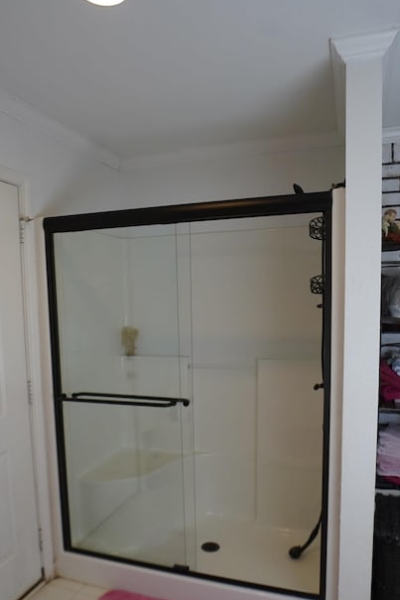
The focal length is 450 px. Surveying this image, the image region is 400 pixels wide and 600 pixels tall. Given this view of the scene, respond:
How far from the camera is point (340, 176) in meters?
2.67

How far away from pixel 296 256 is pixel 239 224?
380 millimetres

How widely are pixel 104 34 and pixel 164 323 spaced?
4.41 feet

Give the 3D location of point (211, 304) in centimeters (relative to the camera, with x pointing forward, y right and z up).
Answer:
(282, 7, -4)

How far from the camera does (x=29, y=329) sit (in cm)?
218

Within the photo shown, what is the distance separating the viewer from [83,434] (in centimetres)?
239

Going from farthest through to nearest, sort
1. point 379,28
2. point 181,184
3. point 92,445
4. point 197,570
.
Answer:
1. point 181,184
2. point 92,445
3. point 197,570
4. point 379,28

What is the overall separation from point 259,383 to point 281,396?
150mm

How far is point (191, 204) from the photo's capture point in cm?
199

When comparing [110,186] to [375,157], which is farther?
[110,186]

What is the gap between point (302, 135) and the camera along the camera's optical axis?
265cm

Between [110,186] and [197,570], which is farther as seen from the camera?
[110,186]

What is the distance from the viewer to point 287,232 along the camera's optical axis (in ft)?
8.55

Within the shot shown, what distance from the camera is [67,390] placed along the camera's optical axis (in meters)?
2.31

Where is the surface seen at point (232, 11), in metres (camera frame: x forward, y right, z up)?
(1.56, 0.10, 0.91)

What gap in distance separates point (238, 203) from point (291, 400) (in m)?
1.22

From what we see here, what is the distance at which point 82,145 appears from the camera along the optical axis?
2643 millimetres

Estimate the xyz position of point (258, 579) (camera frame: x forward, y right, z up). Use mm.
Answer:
(1983, 280, -1337)

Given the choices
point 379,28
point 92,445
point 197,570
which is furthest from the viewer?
point 92,445

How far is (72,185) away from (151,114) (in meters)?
0.59

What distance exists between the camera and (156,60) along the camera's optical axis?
1837mm

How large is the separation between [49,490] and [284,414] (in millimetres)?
1374

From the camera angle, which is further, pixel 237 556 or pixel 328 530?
pixel 237 556
